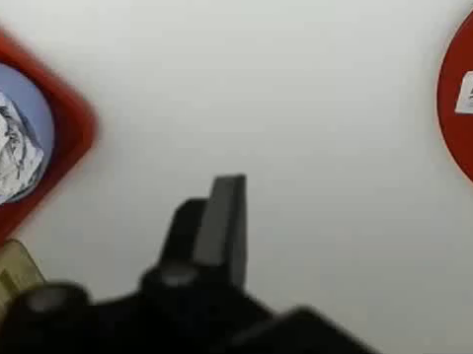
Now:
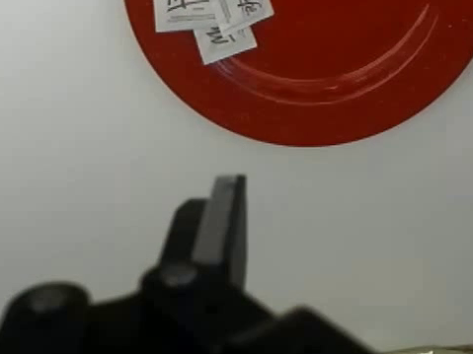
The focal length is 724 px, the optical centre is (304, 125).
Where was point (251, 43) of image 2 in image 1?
out of view
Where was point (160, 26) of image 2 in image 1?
[459, 108]
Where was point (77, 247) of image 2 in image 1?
[329, 259]
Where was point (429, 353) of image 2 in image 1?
out of view
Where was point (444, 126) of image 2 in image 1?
out of view
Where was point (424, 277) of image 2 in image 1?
out of view
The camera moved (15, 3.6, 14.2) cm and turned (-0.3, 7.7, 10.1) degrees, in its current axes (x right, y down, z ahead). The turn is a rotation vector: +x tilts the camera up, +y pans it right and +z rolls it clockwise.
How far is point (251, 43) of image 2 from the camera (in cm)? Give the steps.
Match in image 1: out of view, so can't triangulate
Depth: about 54.3 cm
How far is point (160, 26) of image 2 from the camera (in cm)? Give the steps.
Match in image 1: (459, 108)
Lens distortion: small
Corrected for the turn = (459, 108) rotated by (0.3, -7.7, -10.1) degrees = (354, 87)
Shift in x = 354 - 160 = 194 px
Pixels from centre = 354 - 304 = 50 px
Depth = (focal length * move right - pixels from centre * move ahead) / shift = (724 * 15 - 50 * 14.2) / 194 = (10860 - 710) / 194 = 10150 / 194 = 52.3 cm
